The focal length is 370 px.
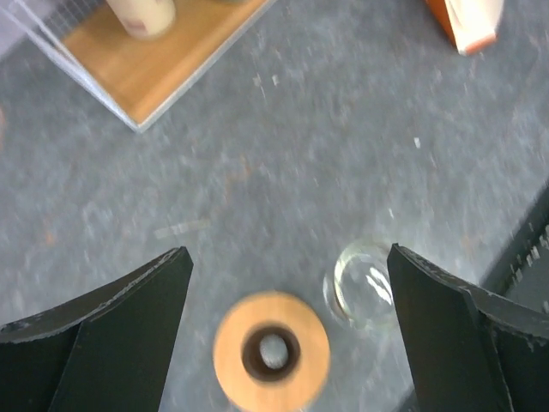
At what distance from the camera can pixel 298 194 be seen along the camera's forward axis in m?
0.452

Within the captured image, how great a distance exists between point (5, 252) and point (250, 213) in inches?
12.07

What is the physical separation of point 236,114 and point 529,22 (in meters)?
0.419

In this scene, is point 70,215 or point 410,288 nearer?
point 410,288

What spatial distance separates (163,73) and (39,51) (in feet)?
0.665

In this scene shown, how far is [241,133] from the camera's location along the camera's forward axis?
1.580 feet

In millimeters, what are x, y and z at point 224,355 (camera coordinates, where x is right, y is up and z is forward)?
(-52, -155, 385)

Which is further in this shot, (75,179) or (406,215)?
(75,179)

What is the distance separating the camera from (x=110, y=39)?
0.527 meters

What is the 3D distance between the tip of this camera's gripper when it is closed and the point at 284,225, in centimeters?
29.4

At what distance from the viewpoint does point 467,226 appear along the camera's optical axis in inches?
16.58

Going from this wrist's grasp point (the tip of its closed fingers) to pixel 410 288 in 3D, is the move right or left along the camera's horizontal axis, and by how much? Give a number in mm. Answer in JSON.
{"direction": "right", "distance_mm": 39}

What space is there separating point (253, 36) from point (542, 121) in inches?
15.60

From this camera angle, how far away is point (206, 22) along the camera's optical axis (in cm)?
52.1

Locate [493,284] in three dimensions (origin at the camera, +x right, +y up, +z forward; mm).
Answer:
(246, -88, 402)

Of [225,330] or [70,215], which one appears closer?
[225,330]

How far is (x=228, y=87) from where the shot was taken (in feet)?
1.646

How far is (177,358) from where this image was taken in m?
0.414

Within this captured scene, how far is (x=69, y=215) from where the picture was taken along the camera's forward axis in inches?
18.65

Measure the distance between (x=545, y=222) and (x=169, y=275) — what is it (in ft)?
1.490

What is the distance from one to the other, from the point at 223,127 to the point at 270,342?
27.1 centimetres

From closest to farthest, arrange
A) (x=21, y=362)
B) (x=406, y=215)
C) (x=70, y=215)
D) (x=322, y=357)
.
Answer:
(x=21, y=362), (x=322, y=357), (x=406, y=215), (x=70, y=215)

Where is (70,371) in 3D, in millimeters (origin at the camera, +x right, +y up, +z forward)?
(-38, -31, 70)

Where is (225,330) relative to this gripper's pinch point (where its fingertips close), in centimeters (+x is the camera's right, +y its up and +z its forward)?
(-5.7, -11.2, 24.3)

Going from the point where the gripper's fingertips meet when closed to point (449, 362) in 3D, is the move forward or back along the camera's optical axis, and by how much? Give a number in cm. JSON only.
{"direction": "back", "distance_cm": 5.9}

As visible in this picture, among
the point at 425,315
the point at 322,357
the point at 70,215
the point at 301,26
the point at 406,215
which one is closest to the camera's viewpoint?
the point at 425,315

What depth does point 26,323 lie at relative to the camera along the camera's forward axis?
78 mm
